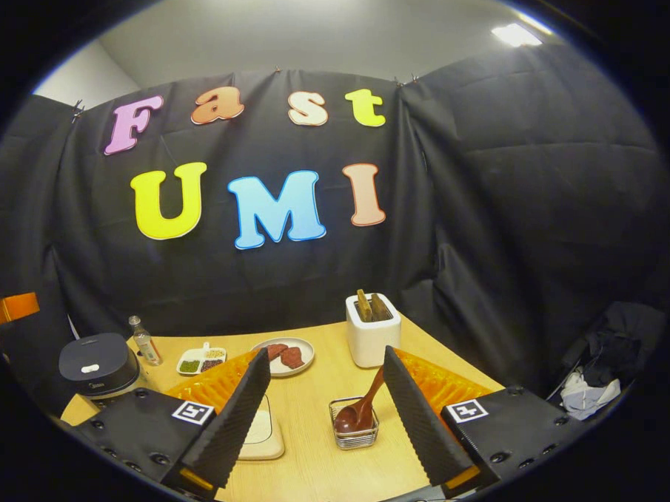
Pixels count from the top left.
How distant is the round plate near 286,354 from the white divided dish near 196,361? Round it.
30cm
How far back from the lens is the white chopstick holder near 372,335? Round it.
54cm
Camera distance of the surface at 206,324? Round it.
85cm
Please determine how far apart the surface at 206,324 and the white chopstick holder near 372,335 are. Round it.
71cm
the depth at the white divided dish near 196,361? Round it.
58cm
Which object, the surface at 383,292 or the round plate near 286,354, has more distance to the camera?
the surface at 383,292
What distance separates the surface at 287,273 from the camera? Round it.
94cm
